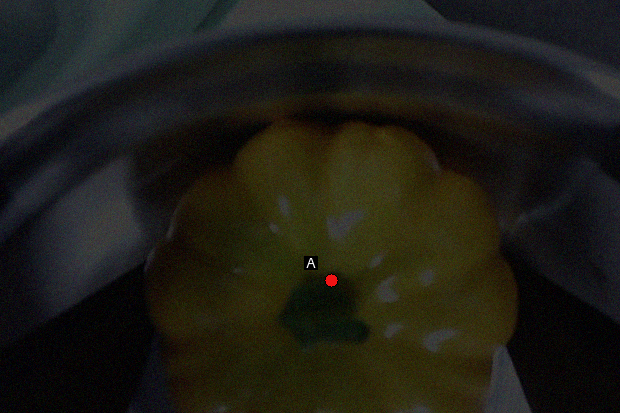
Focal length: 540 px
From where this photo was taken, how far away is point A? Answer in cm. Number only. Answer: 11.0
